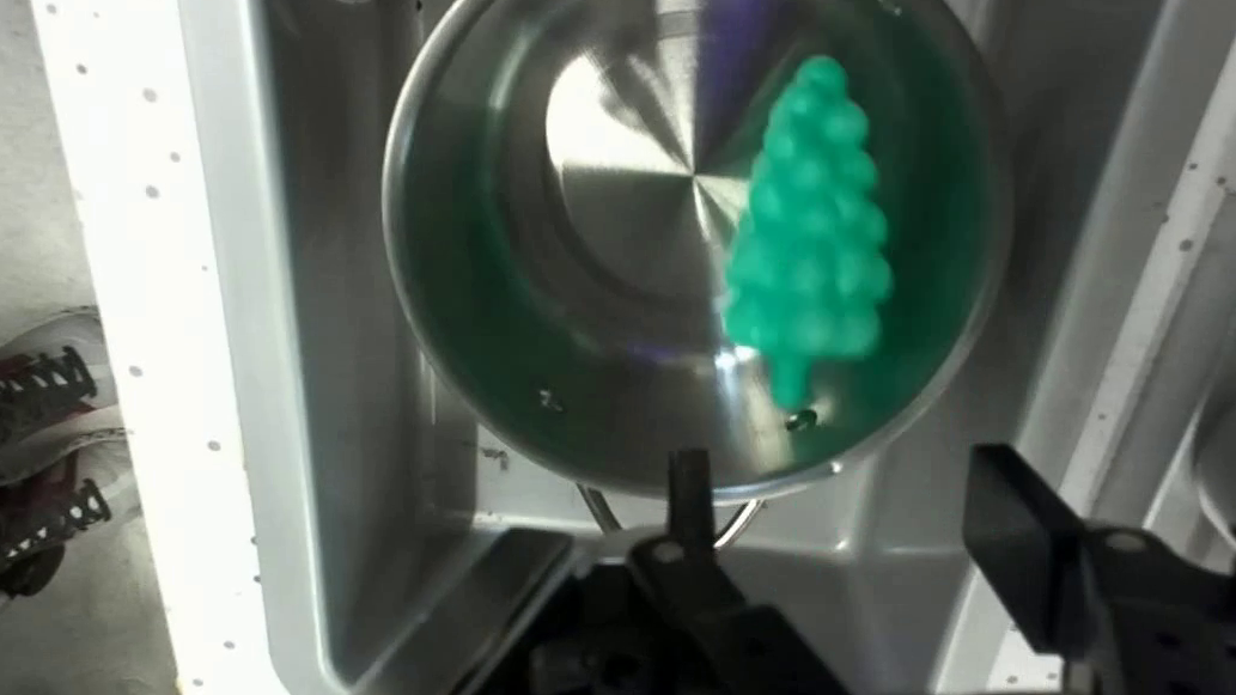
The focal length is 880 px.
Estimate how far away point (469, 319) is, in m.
0.207
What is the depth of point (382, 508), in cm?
25.5
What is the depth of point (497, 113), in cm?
19.6
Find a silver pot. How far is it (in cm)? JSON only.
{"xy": [591, 87], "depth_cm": 20.9}
